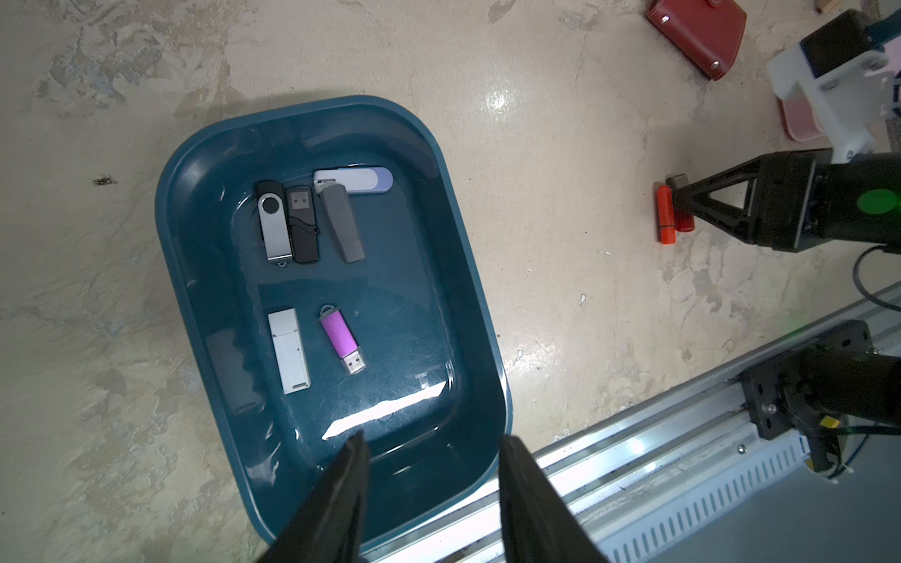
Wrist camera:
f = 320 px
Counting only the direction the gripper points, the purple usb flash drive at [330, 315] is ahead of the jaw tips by 135 millimetres.
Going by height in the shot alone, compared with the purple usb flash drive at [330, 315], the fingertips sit lower.
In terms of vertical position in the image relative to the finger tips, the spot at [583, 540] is further down.
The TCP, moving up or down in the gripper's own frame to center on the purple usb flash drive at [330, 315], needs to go 44 millimetres down.
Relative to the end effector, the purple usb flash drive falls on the left.
